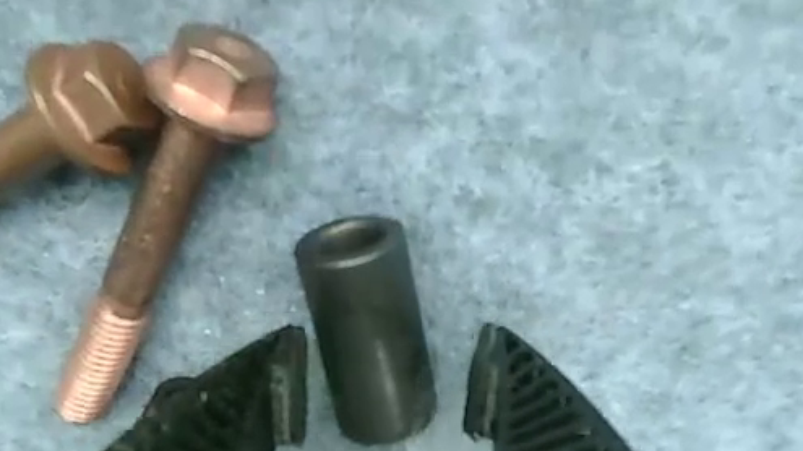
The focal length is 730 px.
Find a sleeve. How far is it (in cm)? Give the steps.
Pixel: (364, 328)
Edge pixels: (344, 217), (390, 441)
Apparent size = √((390 − 344)² + (441 − 217)²) = 229 px
True size ≈ 3.6 cm
Depth = focal length × true size / apparent size = 730 × 3.6 / 229 = 11.5 cm
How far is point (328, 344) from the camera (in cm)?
11.2
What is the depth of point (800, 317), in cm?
12.7
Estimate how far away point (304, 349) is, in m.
0.12
